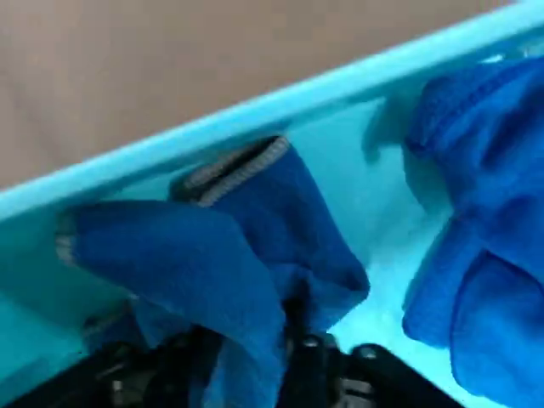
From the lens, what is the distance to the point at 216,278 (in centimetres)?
11.0

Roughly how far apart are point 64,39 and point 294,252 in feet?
0.427

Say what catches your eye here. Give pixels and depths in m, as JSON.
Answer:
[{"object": "bunched dark blue square rag", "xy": [230, 254], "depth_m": 0.116}]

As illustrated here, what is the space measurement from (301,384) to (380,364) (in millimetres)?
29

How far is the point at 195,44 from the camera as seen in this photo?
0.451ft

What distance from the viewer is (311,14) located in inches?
5.39

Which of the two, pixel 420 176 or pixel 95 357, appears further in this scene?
pixel 420 176

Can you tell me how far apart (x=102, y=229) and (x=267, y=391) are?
0.282 ft

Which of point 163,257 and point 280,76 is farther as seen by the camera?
point 280,76

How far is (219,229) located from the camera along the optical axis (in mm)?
117

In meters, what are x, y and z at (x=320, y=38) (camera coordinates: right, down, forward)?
(0.020, -0.072, 0.139)

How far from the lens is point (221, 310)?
0.358ft

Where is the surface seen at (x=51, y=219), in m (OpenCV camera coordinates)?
(-0.090, 0.004, 0.132)

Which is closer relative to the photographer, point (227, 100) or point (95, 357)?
point (95, 357)

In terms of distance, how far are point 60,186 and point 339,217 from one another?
112mm

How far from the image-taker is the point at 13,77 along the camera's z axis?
138mm

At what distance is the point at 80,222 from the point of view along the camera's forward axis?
0.350 feet

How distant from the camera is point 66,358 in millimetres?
149
